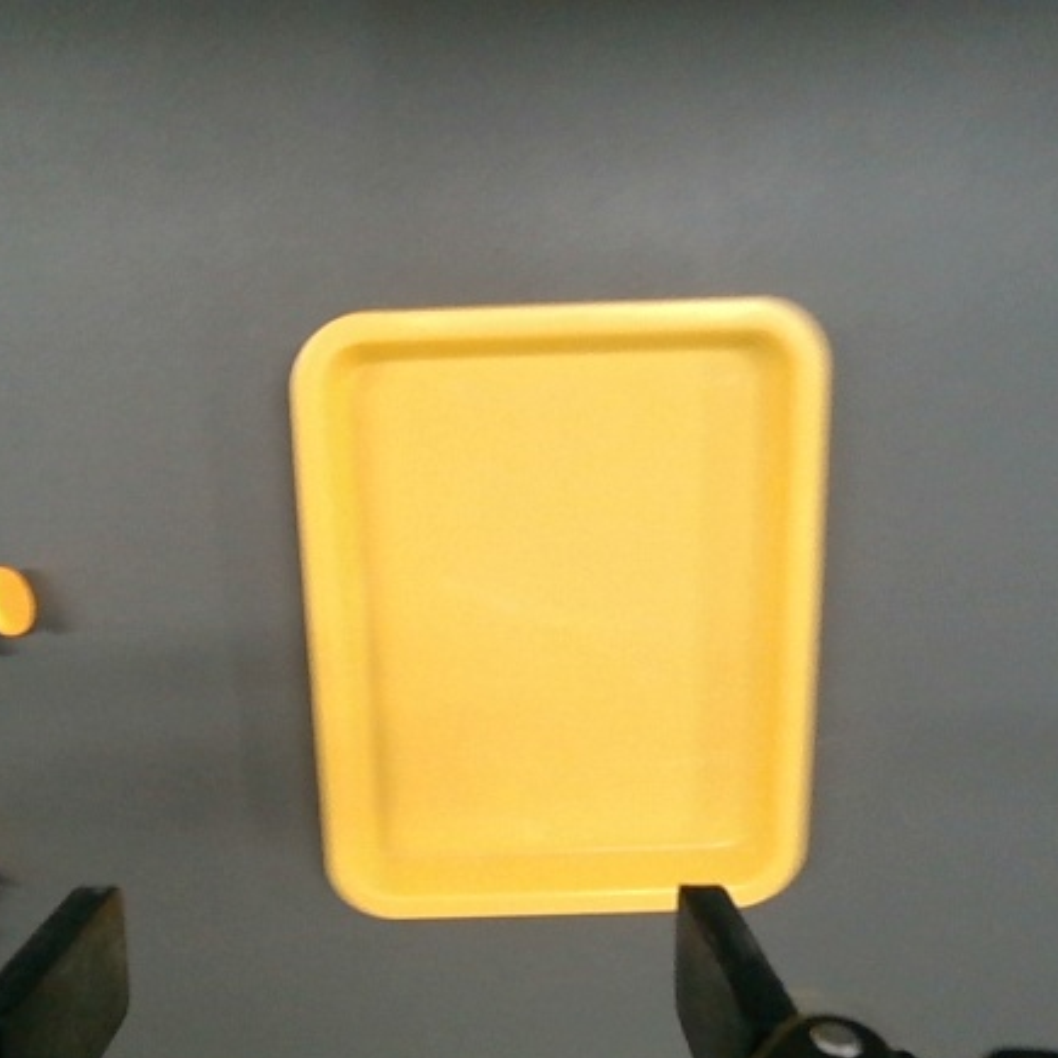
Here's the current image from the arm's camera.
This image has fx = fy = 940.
- 10 cm wide hole, the yellow tray pass or not
- no
